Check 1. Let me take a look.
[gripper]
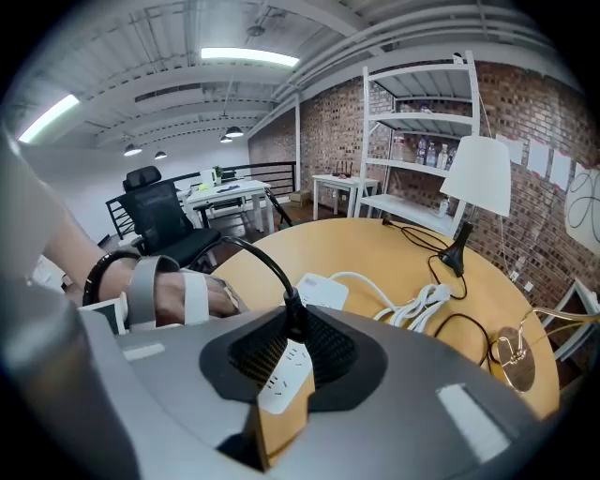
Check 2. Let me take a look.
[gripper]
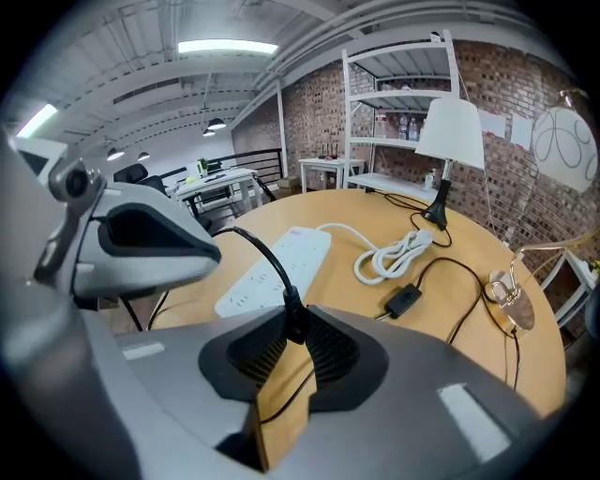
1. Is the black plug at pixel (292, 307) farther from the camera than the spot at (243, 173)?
no
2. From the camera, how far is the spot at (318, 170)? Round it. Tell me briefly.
Close to 8 feet.
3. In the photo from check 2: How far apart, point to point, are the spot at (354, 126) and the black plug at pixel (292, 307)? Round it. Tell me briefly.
I'd say 8 feet.
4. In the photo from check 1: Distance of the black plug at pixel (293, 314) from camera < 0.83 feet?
yes
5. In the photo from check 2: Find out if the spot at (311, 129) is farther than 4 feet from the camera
yes
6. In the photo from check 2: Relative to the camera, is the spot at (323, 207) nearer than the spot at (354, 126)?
yes
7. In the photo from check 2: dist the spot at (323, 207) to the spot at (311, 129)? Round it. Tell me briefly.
Approximately 9 feet.
